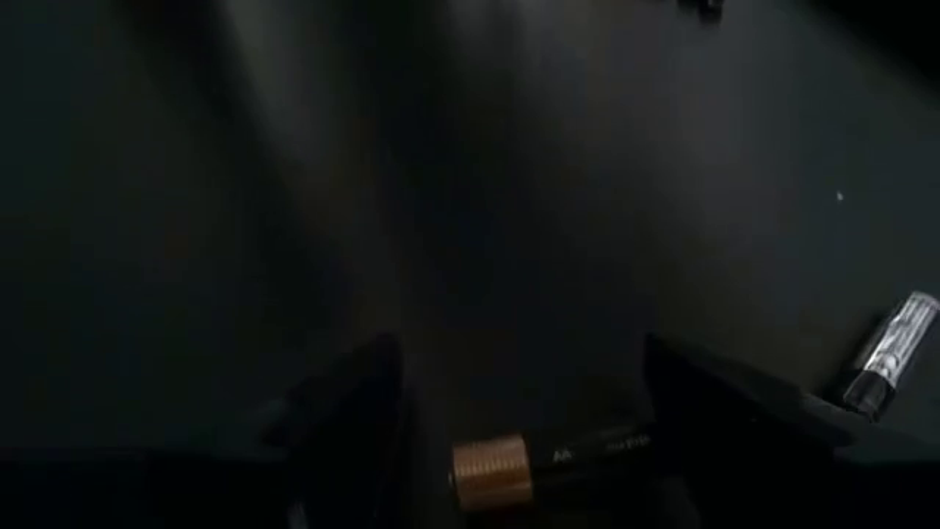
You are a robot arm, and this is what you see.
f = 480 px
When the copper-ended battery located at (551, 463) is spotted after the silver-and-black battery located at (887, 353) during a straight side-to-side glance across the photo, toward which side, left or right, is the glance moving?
Left.

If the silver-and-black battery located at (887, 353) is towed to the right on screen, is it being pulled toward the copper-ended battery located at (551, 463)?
No.

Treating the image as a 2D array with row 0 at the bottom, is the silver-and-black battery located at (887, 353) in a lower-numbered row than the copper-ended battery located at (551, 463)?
No.

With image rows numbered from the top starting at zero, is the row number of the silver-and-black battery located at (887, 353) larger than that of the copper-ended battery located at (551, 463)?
No.

